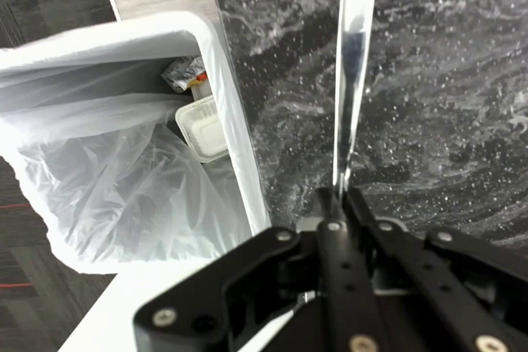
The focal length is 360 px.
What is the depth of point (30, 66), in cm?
48.5
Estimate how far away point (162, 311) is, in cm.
8.6
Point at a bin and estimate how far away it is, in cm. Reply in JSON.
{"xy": [134, 206], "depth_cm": 67.1}
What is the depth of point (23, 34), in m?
1.24
